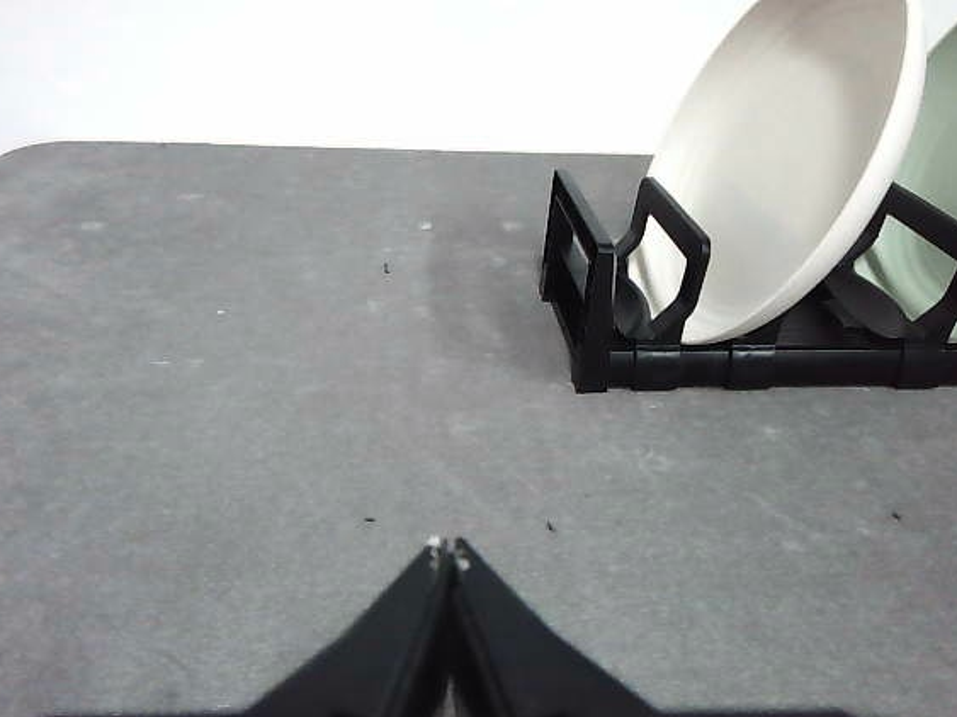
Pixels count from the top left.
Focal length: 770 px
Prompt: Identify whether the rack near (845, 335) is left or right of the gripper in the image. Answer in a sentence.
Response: In this image, the rack near (845, 335) sits on the gripper's right.

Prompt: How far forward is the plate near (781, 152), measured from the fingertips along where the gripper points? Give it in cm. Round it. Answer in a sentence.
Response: The gripper's remaining advance to be level with the plate near (781, 152) is 31 cm.

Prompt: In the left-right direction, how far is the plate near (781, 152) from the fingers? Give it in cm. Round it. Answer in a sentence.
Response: The left/right gap between the gripper fingers and the plate near (781, 152) measures 17 cm right.

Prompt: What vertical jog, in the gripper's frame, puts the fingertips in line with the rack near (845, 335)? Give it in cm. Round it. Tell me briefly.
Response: Move 4 cm down.

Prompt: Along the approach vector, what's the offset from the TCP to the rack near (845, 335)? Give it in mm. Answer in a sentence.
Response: Along the tool axis, the rack near (845, 335) sits beyond the tool tip by 312 mm.

